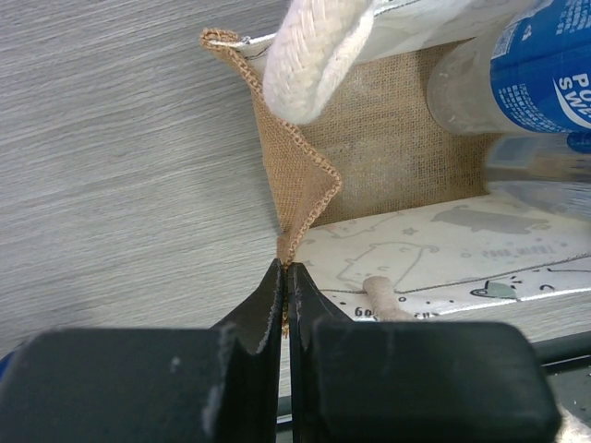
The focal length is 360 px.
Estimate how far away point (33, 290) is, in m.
0.303
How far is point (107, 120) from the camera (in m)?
0.268
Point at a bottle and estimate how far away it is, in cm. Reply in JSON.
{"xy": [518, 78], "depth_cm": 15.7}
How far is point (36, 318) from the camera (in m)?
0.310
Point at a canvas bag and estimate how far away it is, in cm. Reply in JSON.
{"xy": [374, 156], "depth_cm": 27.5}
